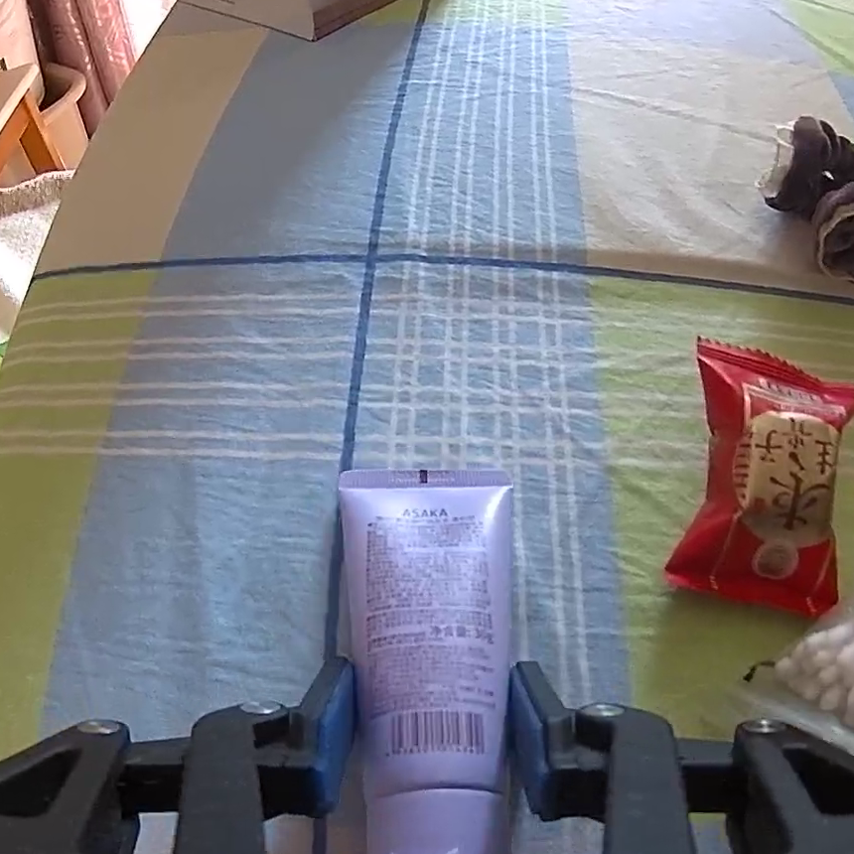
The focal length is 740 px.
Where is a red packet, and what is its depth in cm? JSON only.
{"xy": [761, 540], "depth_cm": 16.9}
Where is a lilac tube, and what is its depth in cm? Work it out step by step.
Position in the image: (425, 535)
Edge pixels: (357, 674), (508, 674)
Size in the image = 508 - 357 = 151 px
Physical size: about 3.0 cm
Depth = focal length * physical size / size in the image = 740 * 3.0 / 151 = 14.7 cm
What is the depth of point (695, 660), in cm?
17.1
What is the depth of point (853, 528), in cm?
18.8
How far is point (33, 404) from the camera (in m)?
0.21
